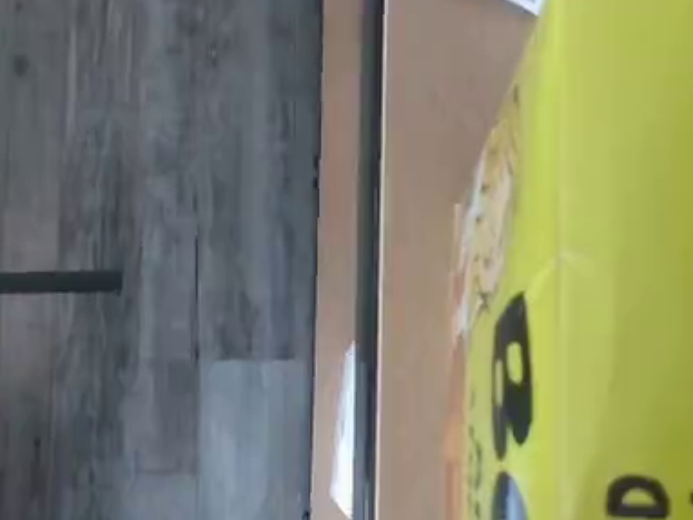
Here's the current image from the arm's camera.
Query: If I'm looking through this camera, how far away is the spot at x=265, y=381?
A: 39.0 inches
B: 18.4 inches
Result: A
Query: How much more distant than the spot at x=410, y=441 is the spot at x=53, y=15?
A: 15.5 inches
B: 30.1 inches
Result: B
Query: Next: the spot at x=113, y=504 or the spot at x=461, y=40, which is closer to the camera?
A: the spot at x=113, y=504
B: the spot at x=461, y=40
Result: B
Query: Tell me the distance from the camera to the spot at x=365, y=406.
A: 19.9 inches
B: 11.5 inches
Result: B
Query: I want to know how far the spot at x=53, y=15 is from the spot at x=461, y=40.
A: 9.4 inches
B: 17.5 inches
C: 59.8 inches
D: 32.3 inches
Result: D
Query: What's the depth to the spot at x=31, y=263?
A: 39.2 inches
B: 24.2 inches
Result: A
Query: Distance of the spot at x=365, y=406 relative to the spot at x=31, y=263?
A: 29.9 inches
B: 18.7 inches
C: 76.3 inches
D: 47.7 inches
Result: A
